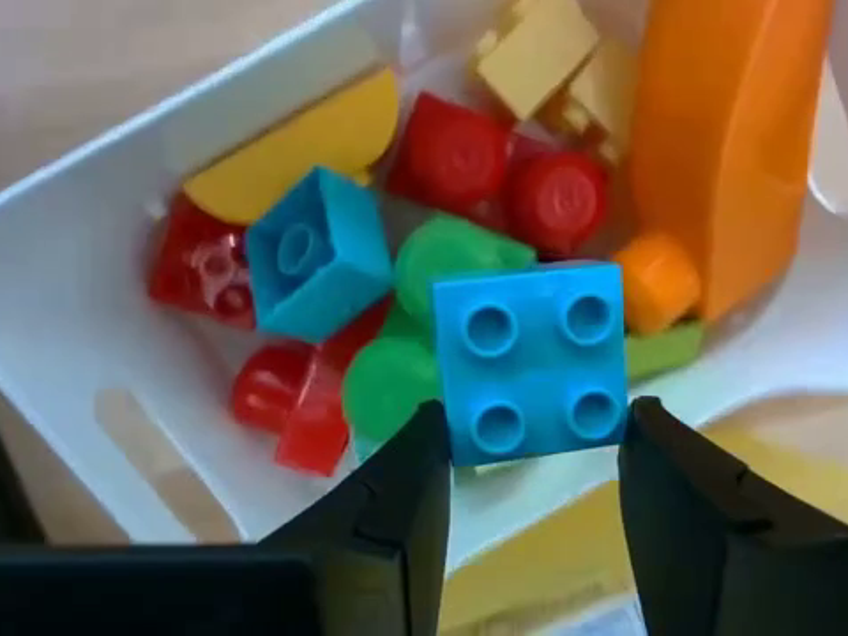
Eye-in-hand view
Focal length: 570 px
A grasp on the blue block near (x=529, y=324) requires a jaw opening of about 0.03 metres.
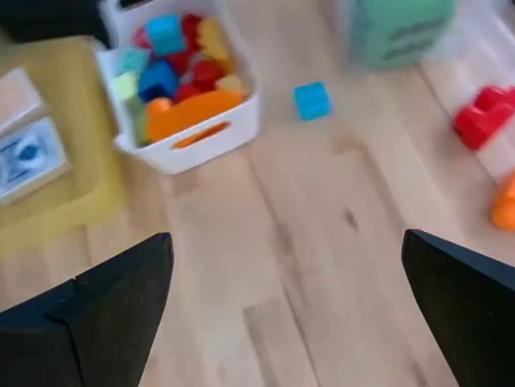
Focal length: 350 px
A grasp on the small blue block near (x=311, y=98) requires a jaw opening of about 0.03 metres.
